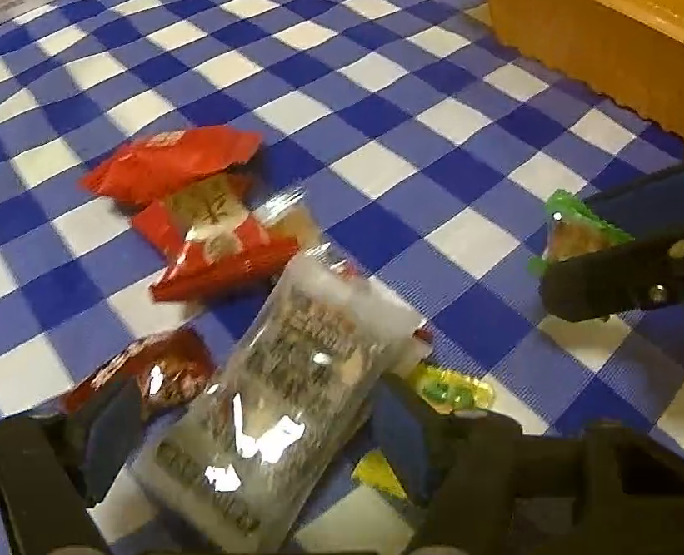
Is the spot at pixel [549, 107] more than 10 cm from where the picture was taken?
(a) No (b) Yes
(b)

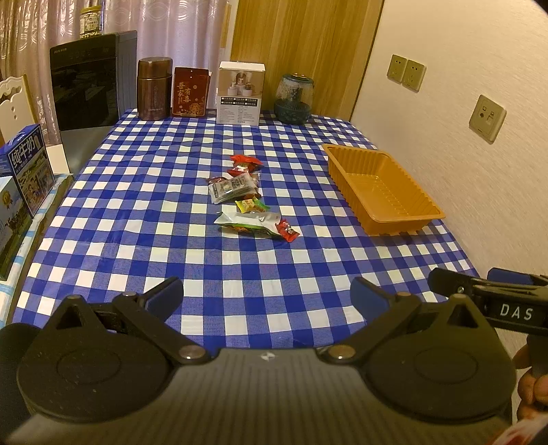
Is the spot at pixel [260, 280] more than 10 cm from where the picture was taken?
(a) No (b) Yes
(b)

